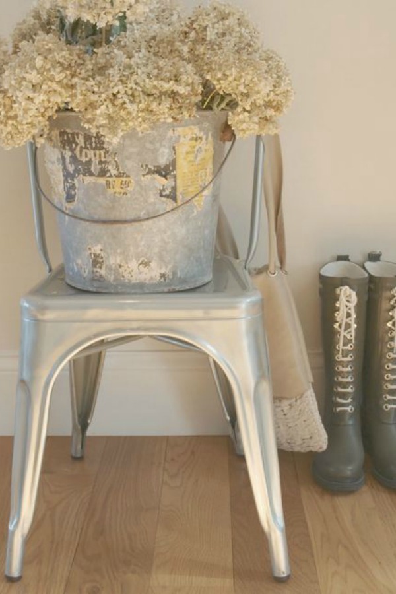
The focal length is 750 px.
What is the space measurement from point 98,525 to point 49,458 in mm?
262

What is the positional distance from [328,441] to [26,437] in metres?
0.59

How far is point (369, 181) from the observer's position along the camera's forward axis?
1.45 meters

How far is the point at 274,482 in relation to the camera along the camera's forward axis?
1.10 meters

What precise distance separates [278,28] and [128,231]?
1.84ft

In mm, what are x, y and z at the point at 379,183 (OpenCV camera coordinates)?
(351, -220, 1450)

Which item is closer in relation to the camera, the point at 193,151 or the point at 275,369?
the point at 193,151

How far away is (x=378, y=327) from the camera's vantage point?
1402 millimetres

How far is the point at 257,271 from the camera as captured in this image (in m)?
1.32

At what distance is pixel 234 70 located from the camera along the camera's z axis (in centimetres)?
95

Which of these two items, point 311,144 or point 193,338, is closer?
point 193,338

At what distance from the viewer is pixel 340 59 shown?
4.55 feet

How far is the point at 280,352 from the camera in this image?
1327mm

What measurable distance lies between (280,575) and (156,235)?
1.77 feet

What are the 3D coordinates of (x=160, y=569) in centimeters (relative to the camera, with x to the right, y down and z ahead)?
(-6, 42, 116)

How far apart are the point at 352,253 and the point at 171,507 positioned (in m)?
0.60

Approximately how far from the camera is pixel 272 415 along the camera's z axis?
1098 mm

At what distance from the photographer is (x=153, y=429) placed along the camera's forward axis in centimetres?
157

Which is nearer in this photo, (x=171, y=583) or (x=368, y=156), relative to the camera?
(x=171, y=583)

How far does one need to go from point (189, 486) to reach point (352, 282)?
0.48 meters

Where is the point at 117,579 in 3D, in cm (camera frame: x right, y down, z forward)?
(-12, 43, 114)
